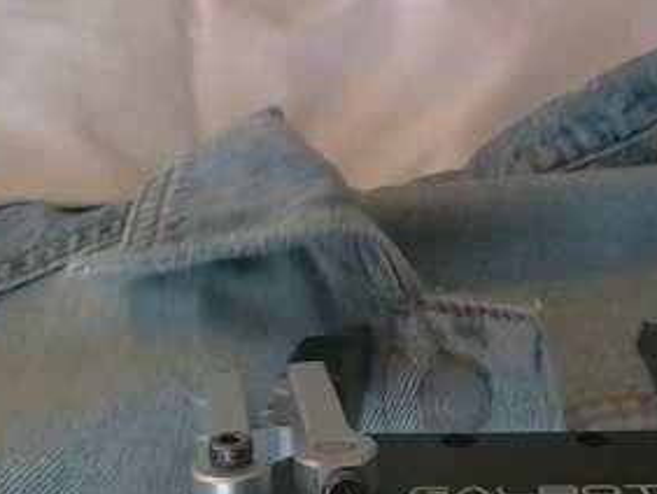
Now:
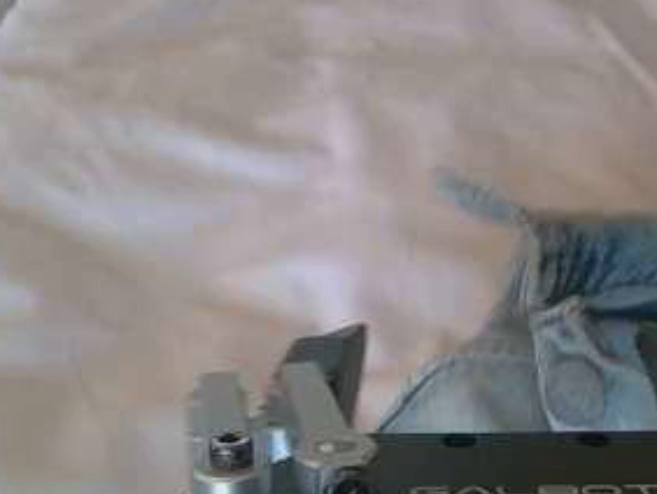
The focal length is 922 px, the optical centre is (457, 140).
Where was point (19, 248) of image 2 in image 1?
out of view
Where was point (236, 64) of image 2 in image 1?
out of view
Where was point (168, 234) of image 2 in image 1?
out of view
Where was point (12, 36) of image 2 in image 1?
out of view
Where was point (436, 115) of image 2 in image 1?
out of view
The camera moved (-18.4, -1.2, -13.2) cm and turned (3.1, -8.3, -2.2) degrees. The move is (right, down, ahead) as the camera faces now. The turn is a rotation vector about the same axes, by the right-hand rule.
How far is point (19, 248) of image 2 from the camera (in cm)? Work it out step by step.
Match in image 1: out of view, so can't triangulate
Depth ≈ 39.6 cm
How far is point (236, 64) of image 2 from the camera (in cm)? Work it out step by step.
Match in image 1: out of view, so can't triangulate
Depth ≈ 60.3 cm
